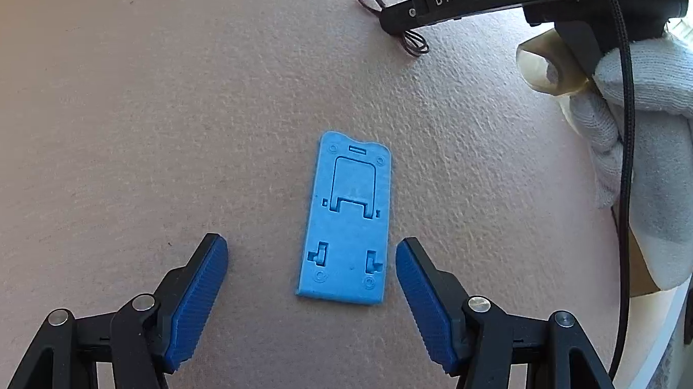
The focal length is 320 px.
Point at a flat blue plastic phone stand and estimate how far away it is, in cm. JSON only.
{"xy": [346, 223], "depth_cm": 13.7}
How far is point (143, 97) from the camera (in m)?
0.14
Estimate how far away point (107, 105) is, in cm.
13.8
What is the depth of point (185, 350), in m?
0.07
